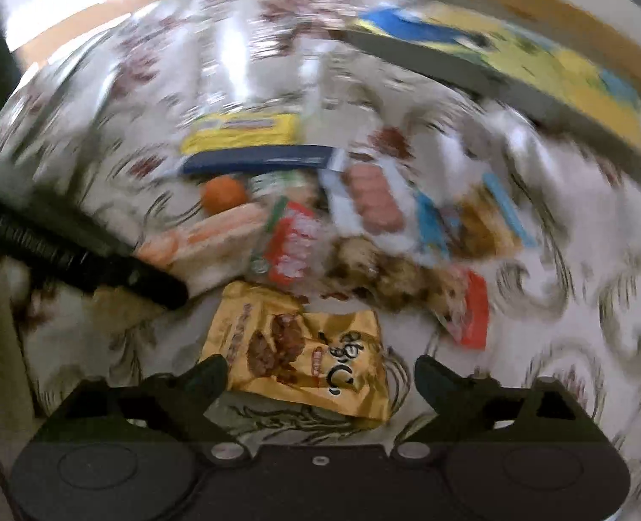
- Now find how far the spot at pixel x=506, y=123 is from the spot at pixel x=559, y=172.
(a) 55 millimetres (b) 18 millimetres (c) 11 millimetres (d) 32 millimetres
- (a)
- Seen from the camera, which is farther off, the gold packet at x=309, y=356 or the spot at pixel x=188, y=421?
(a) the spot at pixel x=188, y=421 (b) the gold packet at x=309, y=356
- (b)
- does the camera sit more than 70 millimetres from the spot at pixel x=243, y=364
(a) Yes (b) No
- (a)
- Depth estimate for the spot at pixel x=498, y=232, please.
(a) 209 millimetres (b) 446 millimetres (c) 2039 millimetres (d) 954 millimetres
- (a)
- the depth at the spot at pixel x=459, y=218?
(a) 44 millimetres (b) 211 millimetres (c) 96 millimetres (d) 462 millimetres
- (b)
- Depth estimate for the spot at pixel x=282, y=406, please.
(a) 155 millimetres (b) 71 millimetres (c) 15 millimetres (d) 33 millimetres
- (a)
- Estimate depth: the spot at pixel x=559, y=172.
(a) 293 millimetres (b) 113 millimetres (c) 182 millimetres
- (c)
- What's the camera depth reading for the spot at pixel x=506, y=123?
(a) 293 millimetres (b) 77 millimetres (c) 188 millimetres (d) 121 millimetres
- (c)
